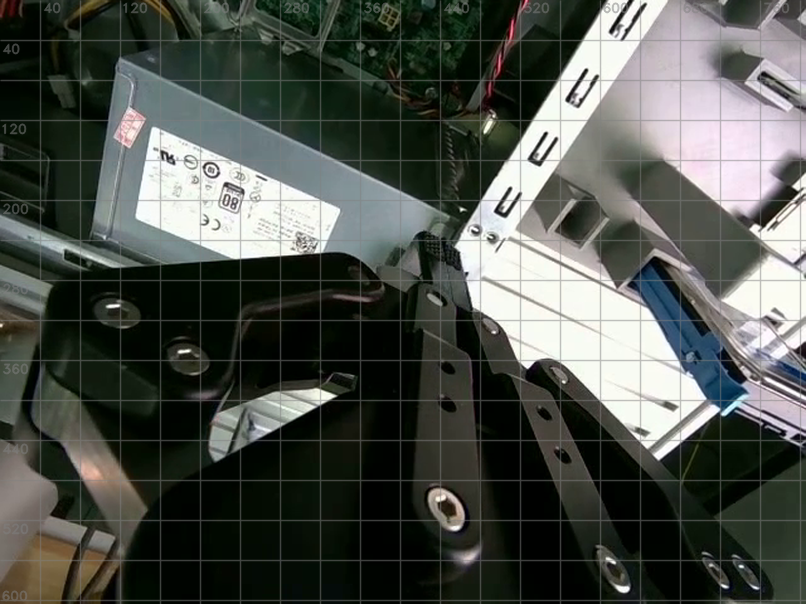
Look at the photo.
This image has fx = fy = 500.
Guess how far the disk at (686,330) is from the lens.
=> That's 284 mm.
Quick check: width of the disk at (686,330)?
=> 22 mm
